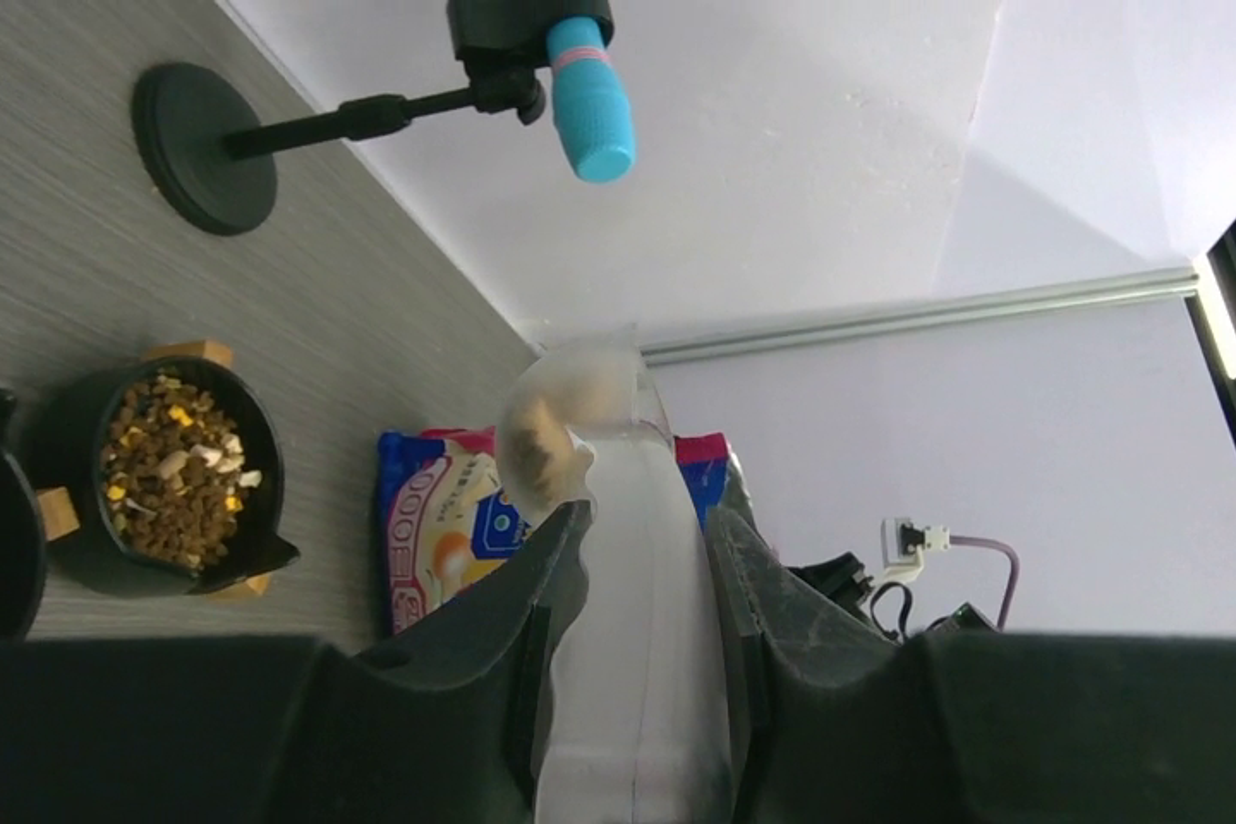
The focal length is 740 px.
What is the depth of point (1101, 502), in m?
0.963
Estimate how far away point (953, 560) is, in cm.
97.8
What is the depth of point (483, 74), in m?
0.450
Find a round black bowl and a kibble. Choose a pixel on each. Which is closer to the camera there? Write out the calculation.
Round black bowl: at (91, 553), depth ≈ 34.4 cm
Kibble: at (172, 459), depth ≈ 38.7 cm
Compare the depths: 34.4 < 38.7
Closer: round black bowl
